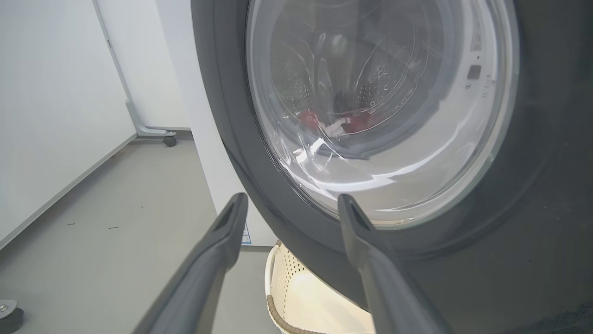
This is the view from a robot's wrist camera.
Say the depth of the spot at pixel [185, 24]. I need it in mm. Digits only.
309
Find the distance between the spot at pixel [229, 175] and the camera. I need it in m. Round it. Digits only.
0.45
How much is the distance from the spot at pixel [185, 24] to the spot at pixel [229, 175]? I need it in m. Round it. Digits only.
0.26
